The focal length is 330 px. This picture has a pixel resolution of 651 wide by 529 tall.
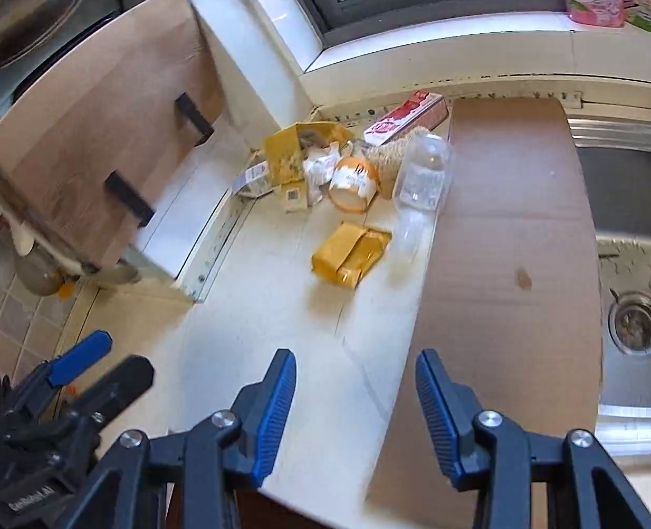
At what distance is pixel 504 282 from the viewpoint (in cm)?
24.9

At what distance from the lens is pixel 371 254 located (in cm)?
33.6

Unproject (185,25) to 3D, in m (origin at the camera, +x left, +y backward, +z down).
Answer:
(0.193, -0.309, -0.313)

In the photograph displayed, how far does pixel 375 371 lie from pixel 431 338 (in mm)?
58

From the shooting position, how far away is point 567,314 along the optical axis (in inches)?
8.06

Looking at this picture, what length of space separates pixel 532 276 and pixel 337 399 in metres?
0.205

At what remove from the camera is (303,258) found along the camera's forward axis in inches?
15.51

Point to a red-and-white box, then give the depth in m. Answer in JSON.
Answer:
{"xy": [407, 117], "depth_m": 0.401}

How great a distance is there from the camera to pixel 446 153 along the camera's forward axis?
320 millimetres

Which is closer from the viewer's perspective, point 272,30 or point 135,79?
point 135,79

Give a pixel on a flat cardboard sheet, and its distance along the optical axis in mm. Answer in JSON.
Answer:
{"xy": [506, 253], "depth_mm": 262}

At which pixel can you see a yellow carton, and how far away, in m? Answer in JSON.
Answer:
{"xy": [296, 150], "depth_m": 0.410}

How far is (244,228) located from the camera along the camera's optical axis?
497 mm

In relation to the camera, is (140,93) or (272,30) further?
(272,30)

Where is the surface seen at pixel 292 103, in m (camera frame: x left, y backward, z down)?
(0.060, -0.500, -0.271)

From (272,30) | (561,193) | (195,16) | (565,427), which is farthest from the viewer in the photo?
(272,30)

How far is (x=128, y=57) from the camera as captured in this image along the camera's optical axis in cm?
25.7

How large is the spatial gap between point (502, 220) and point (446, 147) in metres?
0.099

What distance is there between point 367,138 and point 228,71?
0.236m

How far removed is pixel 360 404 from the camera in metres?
0.262

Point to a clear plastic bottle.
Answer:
[419,194]

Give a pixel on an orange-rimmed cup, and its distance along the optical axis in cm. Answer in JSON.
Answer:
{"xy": [354, 184], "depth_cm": 35.8}

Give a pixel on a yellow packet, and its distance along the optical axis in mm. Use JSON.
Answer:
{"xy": [351, 255], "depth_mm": 331}
